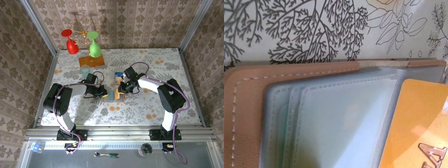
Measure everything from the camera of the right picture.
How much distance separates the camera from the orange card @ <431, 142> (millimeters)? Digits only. 131
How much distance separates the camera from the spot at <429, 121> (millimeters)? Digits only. 129
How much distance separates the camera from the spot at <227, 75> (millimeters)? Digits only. 60
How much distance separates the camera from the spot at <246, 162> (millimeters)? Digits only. 70
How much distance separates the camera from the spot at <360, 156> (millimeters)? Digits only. 119
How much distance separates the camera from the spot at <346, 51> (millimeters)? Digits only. 98
